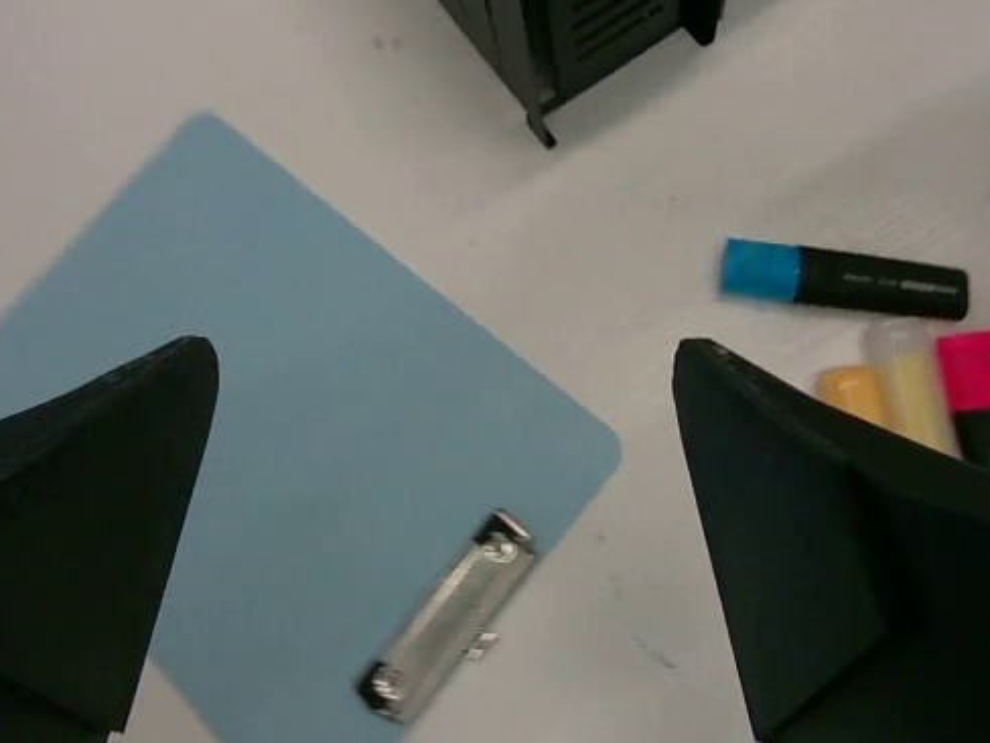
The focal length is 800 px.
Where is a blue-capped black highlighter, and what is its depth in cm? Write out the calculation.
Pixel: (763, 271)
Edges: (724, 266), (968, 294)
Size in the image = √((968 - 724)² + (294 - 266)²) = 246 px
True size ≈ 10.3 cm
Distance from the camera = focal length × true size / size in the image = 800 × 10.3 / 246 = 33.5 cm
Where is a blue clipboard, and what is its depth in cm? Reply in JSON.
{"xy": [380, 423], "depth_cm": 37.9}
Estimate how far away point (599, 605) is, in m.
0.336
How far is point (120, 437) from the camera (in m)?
0.111
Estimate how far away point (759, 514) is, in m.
0.107
